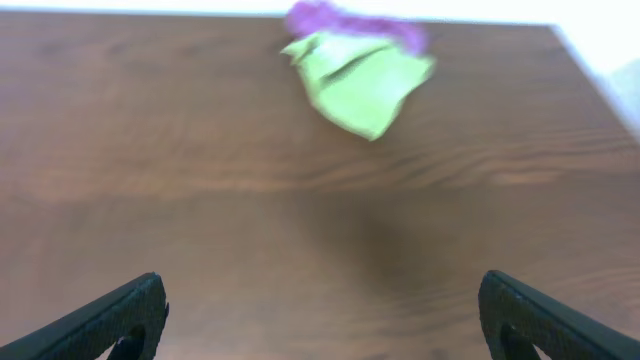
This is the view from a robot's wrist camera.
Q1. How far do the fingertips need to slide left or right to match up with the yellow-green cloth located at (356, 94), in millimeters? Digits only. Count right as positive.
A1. +50

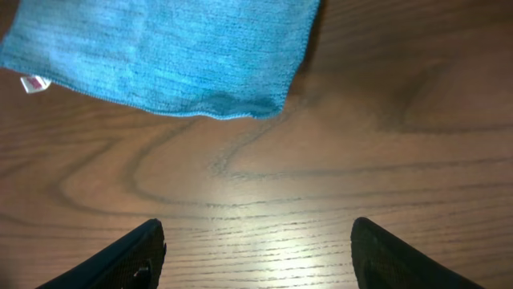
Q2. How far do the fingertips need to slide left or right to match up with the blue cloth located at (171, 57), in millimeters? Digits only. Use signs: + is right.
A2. -71

